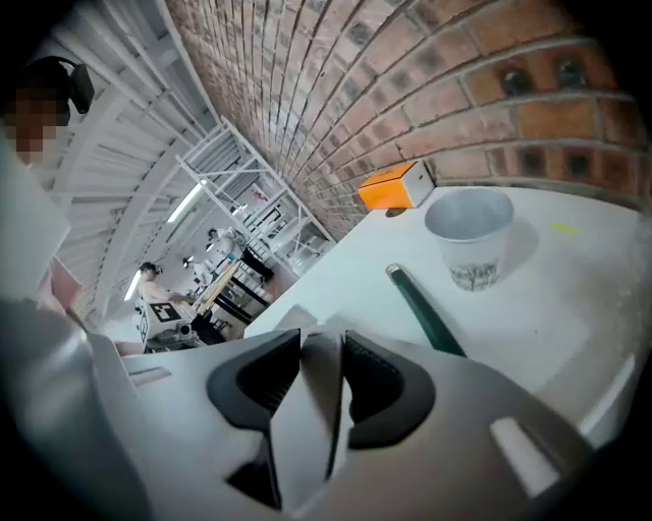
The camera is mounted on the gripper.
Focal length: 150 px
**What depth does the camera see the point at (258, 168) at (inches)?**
Roughly 58.5 in.

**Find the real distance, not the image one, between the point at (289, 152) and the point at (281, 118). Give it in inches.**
Roughly 9.7 in.

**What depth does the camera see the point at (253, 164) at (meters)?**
Roughly 1.327 m.

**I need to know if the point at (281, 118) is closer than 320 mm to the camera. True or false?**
False.

